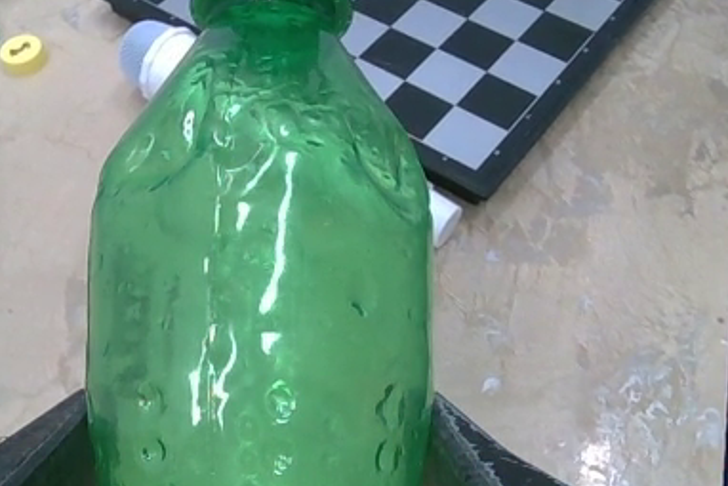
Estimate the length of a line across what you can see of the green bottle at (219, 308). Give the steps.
Actual span ~ 5.6 cm
Edges: (88, 308), (429, 308)
Span in pixels = 429 - 88 = 341 px
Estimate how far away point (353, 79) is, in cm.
13.3
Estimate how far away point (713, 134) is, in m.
0.441
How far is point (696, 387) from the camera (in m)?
0.354
